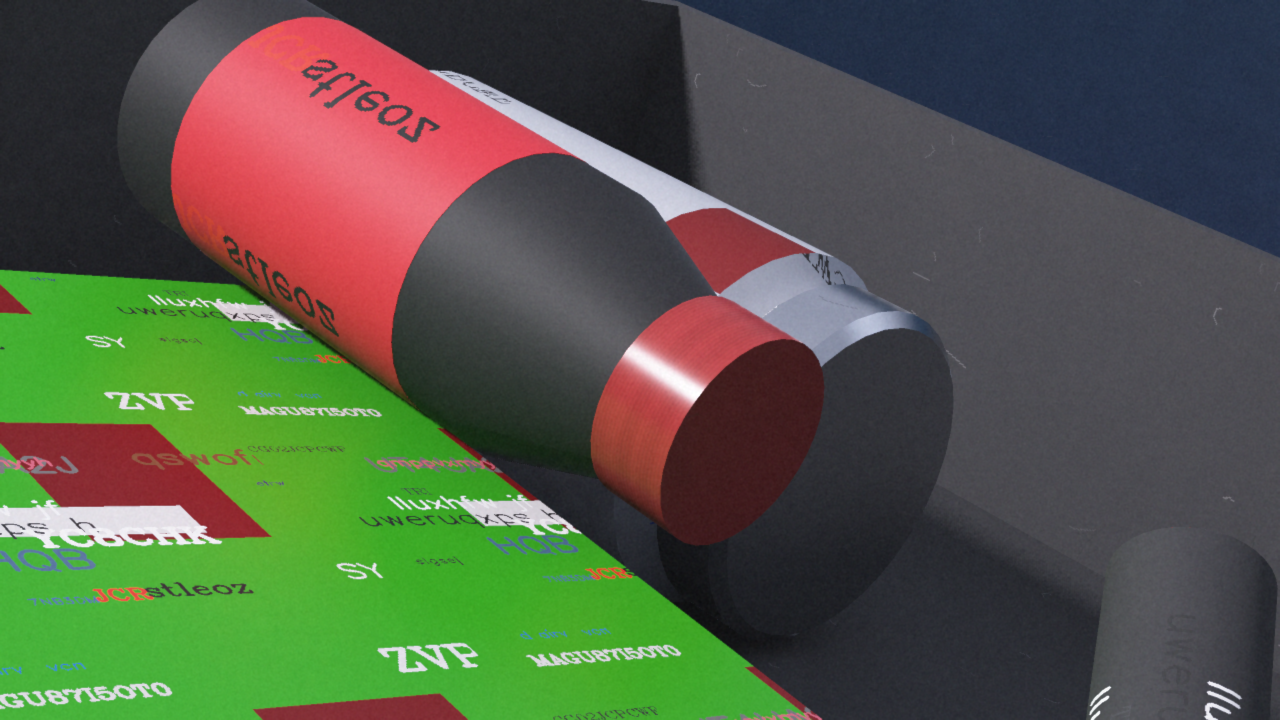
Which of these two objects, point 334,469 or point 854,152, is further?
point 854,152

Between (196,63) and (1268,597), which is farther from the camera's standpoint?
(196,63)

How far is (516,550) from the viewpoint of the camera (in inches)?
10.71

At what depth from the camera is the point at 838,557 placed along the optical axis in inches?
13.96

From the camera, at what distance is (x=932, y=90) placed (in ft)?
13.53

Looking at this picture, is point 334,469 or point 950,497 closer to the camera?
point 334,469

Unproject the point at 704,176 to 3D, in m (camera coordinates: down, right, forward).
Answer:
(-0.042, 0.015, 0.510)

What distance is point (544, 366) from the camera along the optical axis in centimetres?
28.5

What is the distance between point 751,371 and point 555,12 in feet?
0.73

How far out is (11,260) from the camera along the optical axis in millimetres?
410

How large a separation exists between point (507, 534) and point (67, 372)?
0.06 m

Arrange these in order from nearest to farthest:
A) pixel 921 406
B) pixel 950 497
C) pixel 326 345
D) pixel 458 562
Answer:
pixel 458 562
pixel 326 345
pixel 921 406
pixel 950 497

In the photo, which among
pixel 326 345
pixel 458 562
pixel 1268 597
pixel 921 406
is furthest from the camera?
pixel 921 406

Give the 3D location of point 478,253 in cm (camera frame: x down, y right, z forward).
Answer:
(-1.4, -2.1, 28.9)

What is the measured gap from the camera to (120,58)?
0.41 m

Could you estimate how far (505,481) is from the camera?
29.4 cm

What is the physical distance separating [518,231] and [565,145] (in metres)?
0.09

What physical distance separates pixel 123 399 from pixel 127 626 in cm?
6.4

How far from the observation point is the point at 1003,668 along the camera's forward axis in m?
0.38

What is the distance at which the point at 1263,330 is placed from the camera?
420mm

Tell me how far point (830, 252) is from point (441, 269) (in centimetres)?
20.7

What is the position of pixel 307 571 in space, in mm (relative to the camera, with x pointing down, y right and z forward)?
(24, -37, 248)

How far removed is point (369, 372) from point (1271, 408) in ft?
0.62
